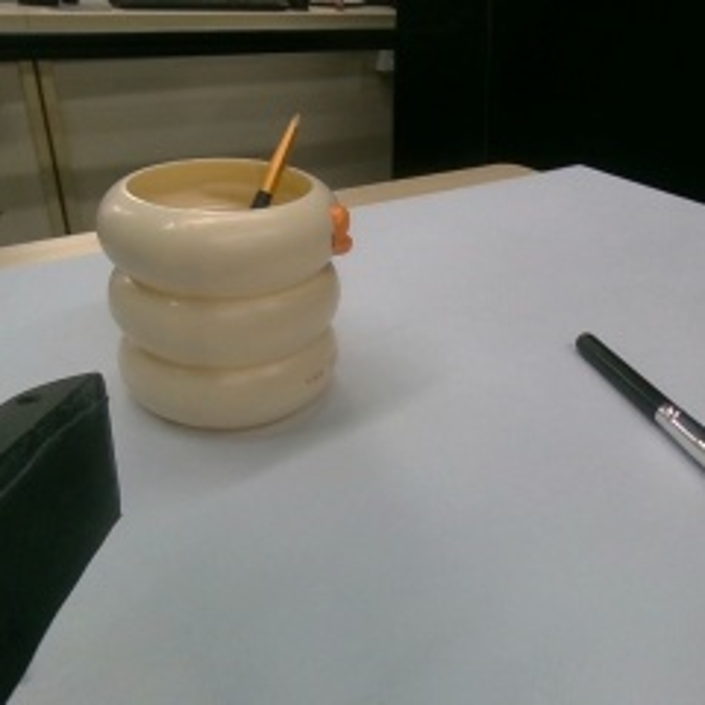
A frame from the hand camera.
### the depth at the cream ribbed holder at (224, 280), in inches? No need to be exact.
About 9in

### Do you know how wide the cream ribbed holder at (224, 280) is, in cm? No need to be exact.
About 10cm

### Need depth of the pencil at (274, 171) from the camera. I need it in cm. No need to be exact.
About 29cm

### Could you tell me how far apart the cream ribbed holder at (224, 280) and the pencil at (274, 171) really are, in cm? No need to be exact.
About 8cm

